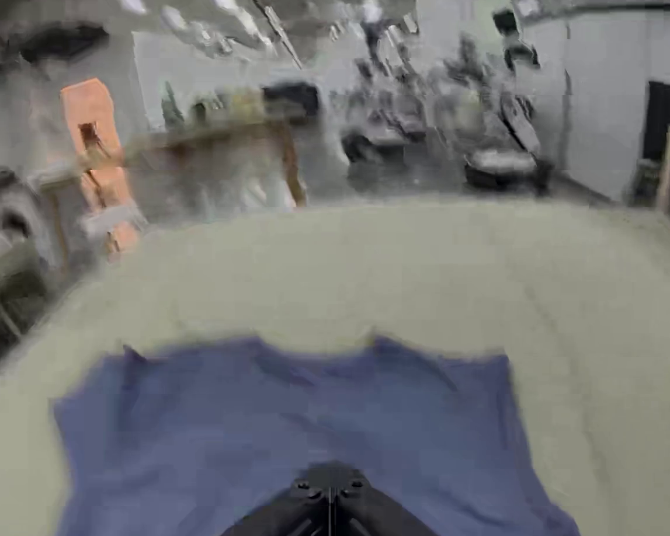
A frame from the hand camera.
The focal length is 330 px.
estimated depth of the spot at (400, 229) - 27.7 inches
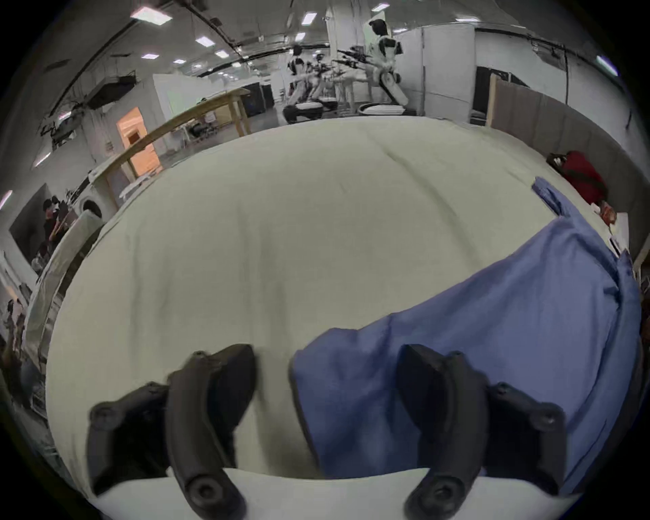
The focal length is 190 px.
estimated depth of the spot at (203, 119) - 153.1 inches
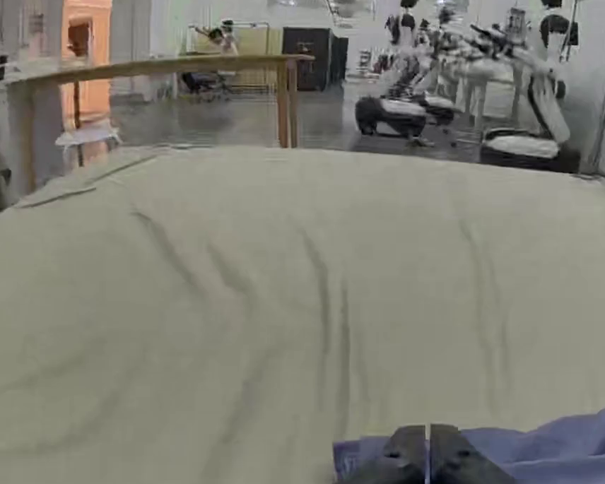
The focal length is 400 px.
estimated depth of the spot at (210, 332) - 15.4 inches
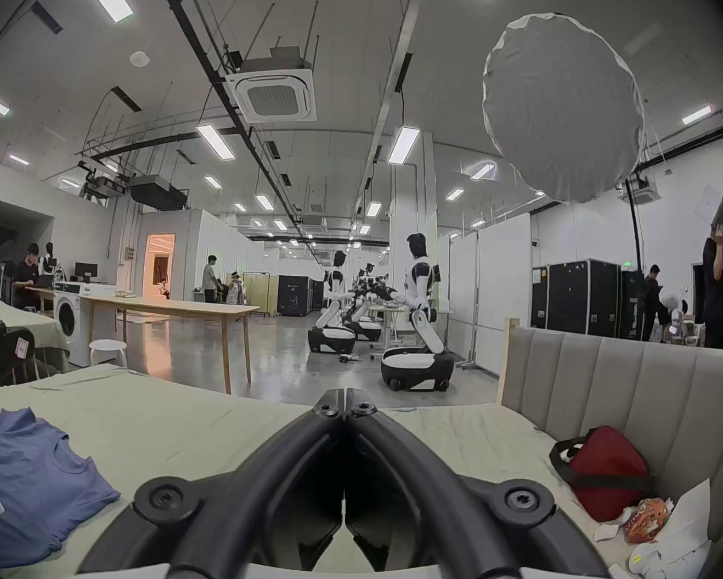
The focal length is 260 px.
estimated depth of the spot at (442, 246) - 172.3 inches
